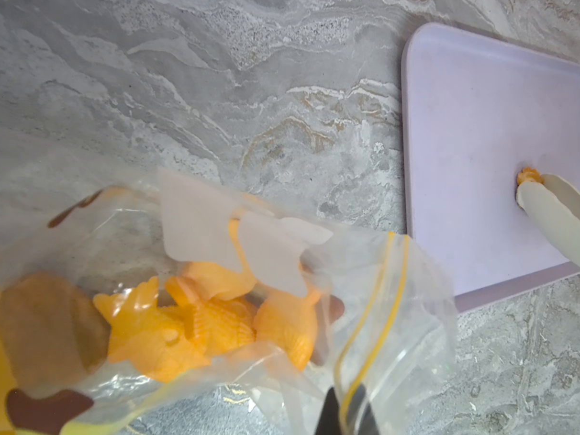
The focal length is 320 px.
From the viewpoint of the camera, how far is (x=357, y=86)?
22.4 cm

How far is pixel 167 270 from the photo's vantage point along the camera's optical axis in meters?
0.18

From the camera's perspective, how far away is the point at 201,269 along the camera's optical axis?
17.0 cm

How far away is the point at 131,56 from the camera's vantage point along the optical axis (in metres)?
0.18

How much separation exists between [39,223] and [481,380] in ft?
1.14

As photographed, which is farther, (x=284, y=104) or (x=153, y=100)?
(x=284, y=104)

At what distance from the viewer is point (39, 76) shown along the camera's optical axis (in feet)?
0.55

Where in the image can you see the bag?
(372, 279)

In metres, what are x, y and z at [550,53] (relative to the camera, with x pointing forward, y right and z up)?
(0.303, 0.281, 0.167)

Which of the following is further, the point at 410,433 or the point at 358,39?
the point at 410,433

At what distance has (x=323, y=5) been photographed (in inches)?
8.36

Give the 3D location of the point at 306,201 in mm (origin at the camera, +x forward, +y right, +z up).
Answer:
(214, 13, 10)

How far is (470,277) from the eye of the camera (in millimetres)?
270

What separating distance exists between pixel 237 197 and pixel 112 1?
107 millimetres

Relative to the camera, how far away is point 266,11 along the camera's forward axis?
200 mm

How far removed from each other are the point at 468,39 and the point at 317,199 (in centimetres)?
18.6

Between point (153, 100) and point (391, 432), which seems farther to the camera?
point (391, 432)

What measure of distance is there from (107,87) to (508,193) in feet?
1.06
